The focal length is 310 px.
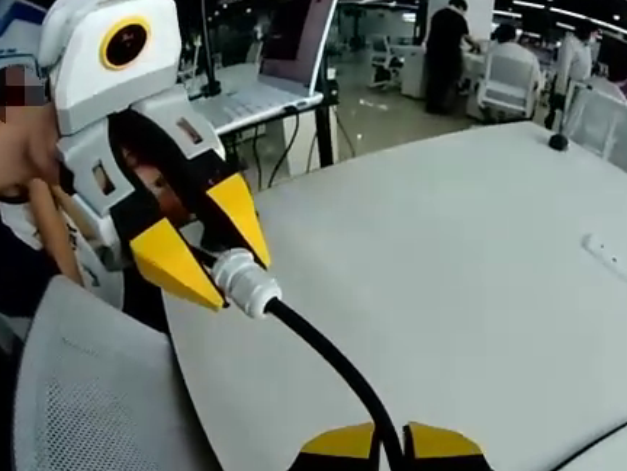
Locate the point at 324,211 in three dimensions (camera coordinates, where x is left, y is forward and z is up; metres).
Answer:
(-0.016, 0.483, 0.038)

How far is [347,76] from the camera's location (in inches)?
179.04

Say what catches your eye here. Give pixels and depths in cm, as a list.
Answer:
- open laptop (293, 42): 53.5 cm

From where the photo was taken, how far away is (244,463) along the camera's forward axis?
0.210 meters

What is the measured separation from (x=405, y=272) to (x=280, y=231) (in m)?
0.192

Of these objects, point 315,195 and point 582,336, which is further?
point 315,195

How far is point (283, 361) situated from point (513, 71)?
2892 mm

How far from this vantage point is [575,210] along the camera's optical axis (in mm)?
431

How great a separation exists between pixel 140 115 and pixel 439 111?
12.144ft

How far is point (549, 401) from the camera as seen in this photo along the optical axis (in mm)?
196

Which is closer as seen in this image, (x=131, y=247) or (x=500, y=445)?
(x=131, y=247)

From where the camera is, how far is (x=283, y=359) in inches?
11.39

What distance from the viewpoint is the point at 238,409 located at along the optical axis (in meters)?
0.252

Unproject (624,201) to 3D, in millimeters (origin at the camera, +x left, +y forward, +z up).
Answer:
(-726, 450, 119)

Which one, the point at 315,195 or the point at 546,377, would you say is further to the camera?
the point at 315,195

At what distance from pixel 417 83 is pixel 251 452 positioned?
4120 millimetres

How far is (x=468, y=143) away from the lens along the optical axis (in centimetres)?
67.7

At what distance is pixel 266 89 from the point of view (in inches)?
23.74
